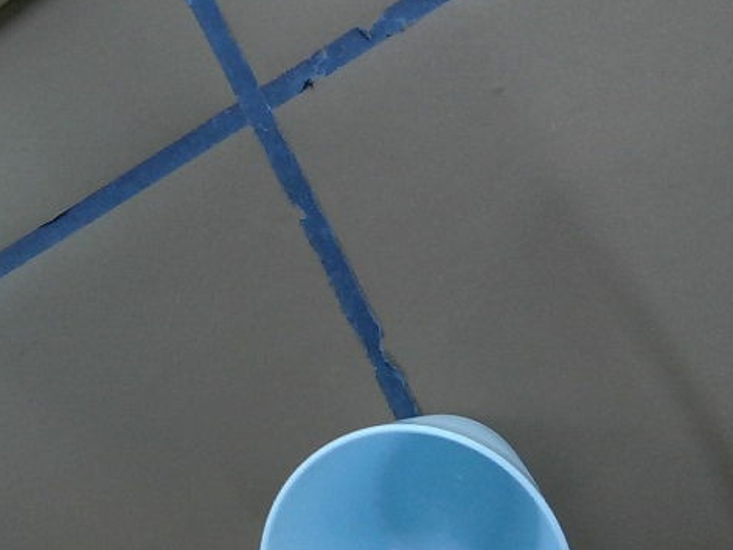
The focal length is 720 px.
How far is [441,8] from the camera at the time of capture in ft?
0.844

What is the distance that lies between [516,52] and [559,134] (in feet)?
0.106

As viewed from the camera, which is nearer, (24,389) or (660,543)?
(660,543)

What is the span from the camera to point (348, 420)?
0.855 ft

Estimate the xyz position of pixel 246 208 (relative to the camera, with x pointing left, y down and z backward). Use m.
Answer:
(0.046, -0.025, -0.272)

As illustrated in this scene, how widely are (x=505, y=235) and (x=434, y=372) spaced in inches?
2.12

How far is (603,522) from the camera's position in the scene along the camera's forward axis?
0.240 metres

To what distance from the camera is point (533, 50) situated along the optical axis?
0.250m

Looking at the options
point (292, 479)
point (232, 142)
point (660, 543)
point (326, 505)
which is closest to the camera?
point (292, 479)

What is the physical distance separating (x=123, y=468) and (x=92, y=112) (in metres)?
0.143

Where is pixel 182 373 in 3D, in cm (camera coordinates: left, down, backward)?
(7.2, 3.8, -27.6)

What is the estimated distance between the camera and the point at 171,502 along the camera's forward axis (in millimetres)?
276

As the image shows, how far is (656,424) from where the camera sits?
0.237 metres

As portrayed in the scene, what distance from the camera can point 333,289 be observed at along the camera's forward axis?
263 mm

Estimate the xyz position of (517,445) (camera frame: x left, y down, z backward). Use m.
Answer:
(-0.052, 0.059, -0.247)

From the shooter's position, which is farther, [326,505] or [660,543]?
[660,543]

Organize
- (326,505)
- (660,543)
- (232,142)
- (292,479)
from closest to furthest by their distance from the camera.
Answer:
(292,479)
(326,505)
(660,543)
(232,142)

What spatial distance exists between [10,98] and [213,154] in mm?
96

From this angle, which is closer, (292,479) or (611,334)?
(292,479)

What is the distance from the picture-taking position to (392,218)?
0.259m

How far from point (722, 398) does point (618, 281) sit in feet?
0.161

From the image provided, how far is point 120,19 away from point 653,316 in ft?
0.751

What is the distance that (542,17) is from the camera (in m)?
0.249
